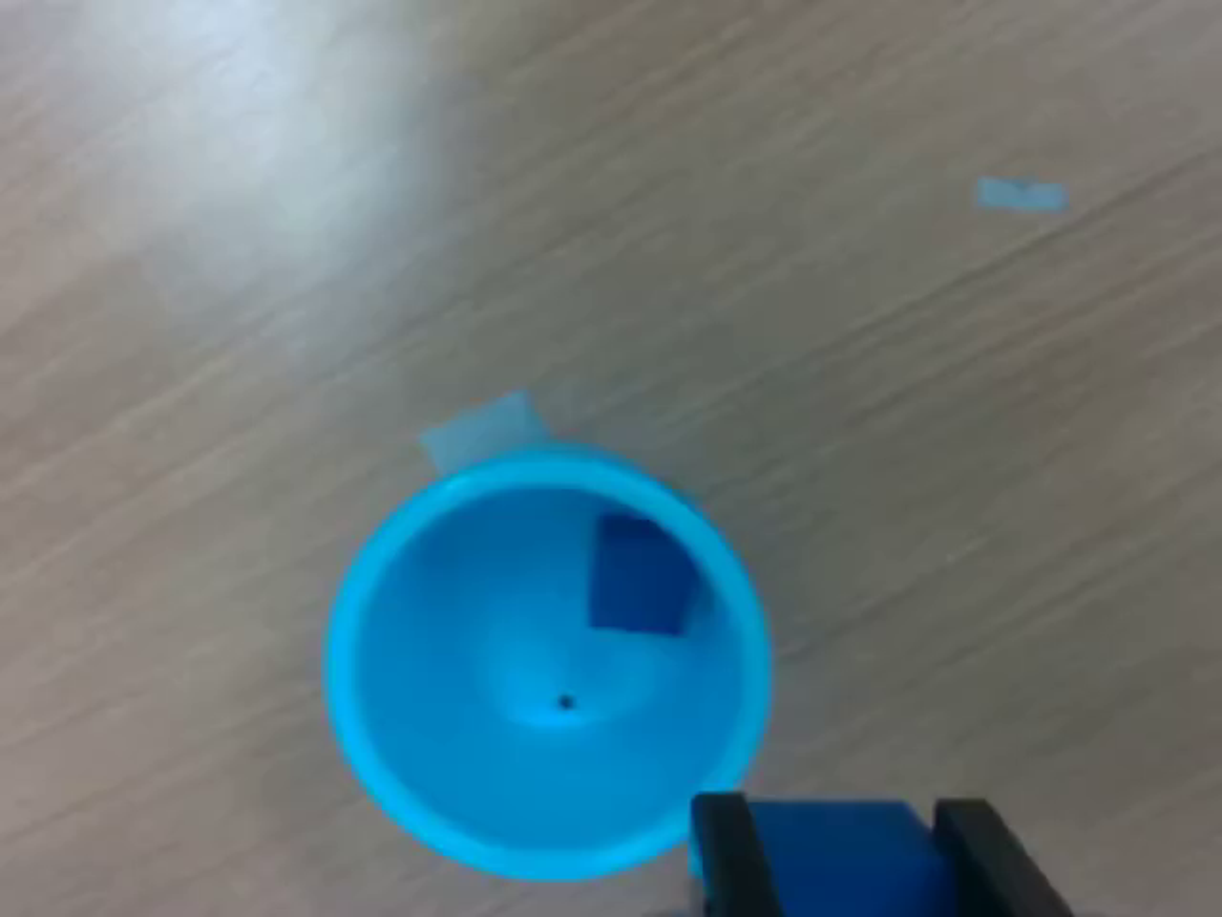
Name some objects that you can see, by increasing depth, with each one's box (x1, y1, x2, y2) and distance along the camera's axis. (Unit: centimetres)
blue tape piece: [976, 178, 1067, 212], 31.6 cm
blue tape piece: [420, 392, 550, 474], 32.6 cm
blue plastic cup: [325, 445, 771, 881], 32.7 cm

